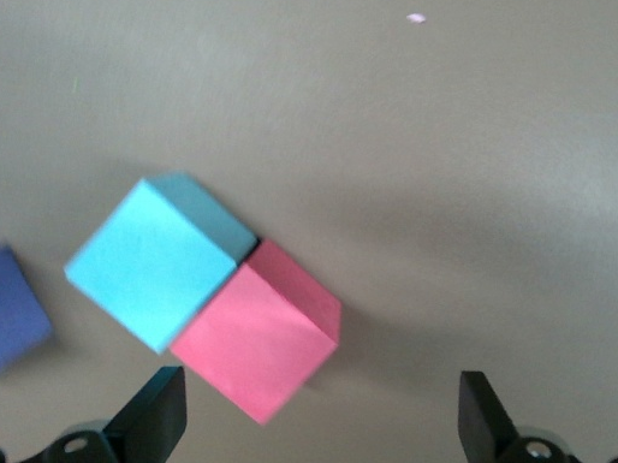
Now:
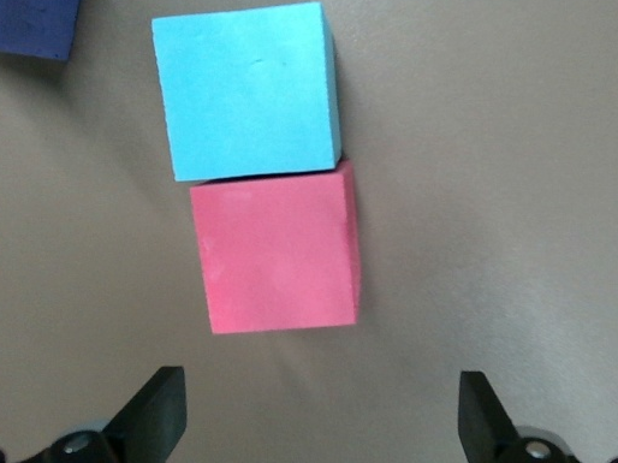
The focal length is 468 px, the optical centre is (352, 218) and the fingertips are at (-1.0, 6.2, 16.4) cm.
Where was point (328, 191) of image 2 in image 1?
[247, 281]
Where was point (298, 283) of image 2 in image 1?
[281, 349]
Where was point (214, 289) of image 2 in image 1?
[237, 396]
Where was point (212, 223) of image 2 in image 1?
[199, 359]
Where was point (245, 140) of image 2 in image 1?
[173, 291]
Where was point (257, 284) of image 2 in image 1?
[258, 371]
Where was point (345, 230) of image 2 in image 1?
[277, 293]
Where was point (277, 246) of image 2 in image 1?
[248, 338]
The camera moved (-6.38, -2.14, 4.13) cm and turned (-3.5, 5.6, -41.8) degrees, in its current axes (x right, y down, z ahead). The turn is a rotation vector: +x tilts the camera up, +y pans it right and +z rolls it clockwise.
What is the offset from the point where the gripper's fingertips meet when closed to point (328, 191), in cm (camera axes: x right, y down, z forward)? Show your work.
Match in image 1: (247, 281)
Lens distortion: small
Without the rotation = (247, 281) rotated by (3.5, -5.6, 41.8) degrees = (196, 151)
Disparity in x = 196 - 328 = -132 px
Pixels from centre = 196 - 352 = -156 px
Depth = (focal length * move right - pixels from centre * move ahead) / disparity = (468 * (-6.38) - (-156) * 4.13) / (-132) = (-2985.84 - (-644.28)) / (-132) = -2341.56 / (-132) = 17.7 cm
Right of the camera = (x - centre x) * depth / focal length = (328 - 352) * 17.7 / 468 = -0.9 cm
Down from the camera = (y - centre y) * depth / focal length = (191 - 218) * 17.7 / 468 = -1.0 cm
Offset = (right, down, depth) - fingertips = (-0.9, -1.0, 17.7) - (-1.0, 6.2, 16.4) = (0.1, -7.2, 1.3) cm
Between the fingers? no
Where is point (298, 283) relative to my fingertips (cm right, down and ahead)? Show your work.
Match in image 1: (281, 349)
Lens distortion: small
Without the rotation = (281, 349) rotated by (3.5, -5.6, 41.8) degrees = (177, 227)
Disparity in x = 177 - 298 = -121 px
Pixels from centre = 177 - 352 = -175 px
Depth = (focal length * move right - pixels from centre * move ahead) / disparity = (468 * (-6.38) - (-175) * 4.13) / (-121) = (-2985.84 - (-722.75)) / (-121) = -2263.09 / (-121) = 18.7 cm
Right of the camera = (x - centre x) * depth / focal length = (298 - 352) * 18.7 / 468 = -2.2 cm
Down from the camera = (y - centre y) * depth / focal length = (283 - 218) * 18.7 / 468 = 2.6 cm
Offset = (right, down, depth) - fingertips = (-2.2, 2.6, 18.7) - (-1.0, 6.2, 16.4) = (-1.2, -3.6, 2.3) cm
Between the fingers? no
